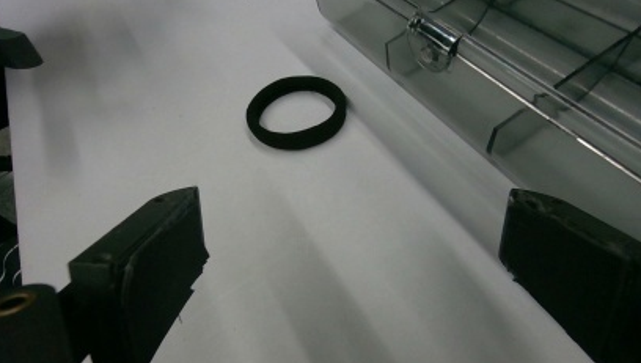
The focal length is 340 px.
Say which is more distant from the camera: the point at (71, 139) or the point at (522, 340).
the point at (71, 139)
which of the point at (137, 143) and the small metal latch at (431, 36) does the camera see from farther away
the point at (137, 143)
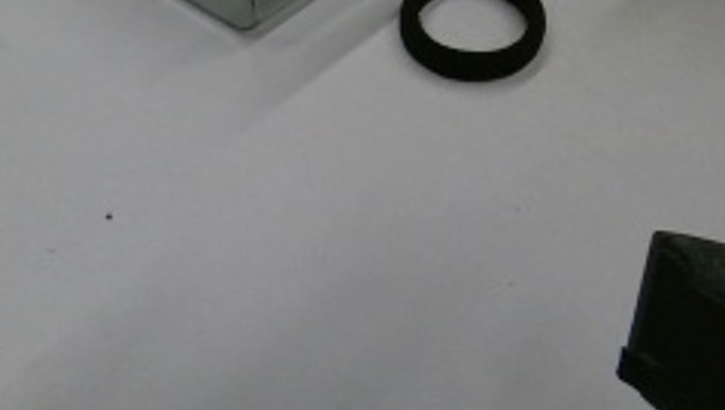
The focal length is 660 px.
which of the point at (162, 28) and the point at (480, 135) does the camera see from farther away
the point at (162, 28)
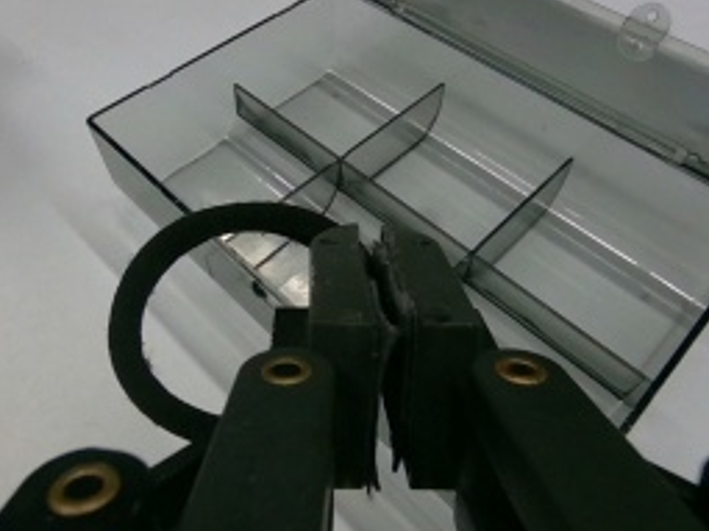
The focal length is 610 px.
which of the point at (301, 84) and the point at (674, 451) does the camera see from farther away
the point at (301, 84)
